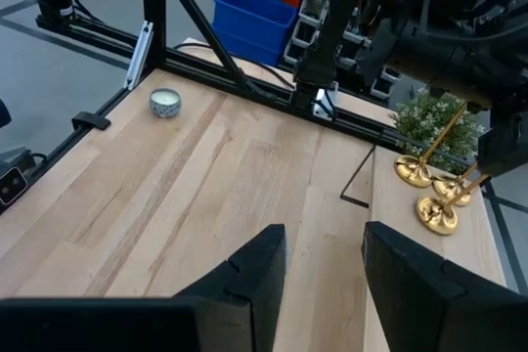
[request] With x set to the plant's center column, would img[:, x:] contain the short round whitish candle's center?
[reply] no
[request] After the short round whitish candle and the plant trade places, the plant ends up on which side of where it started in the image, right or left?
[reply] left
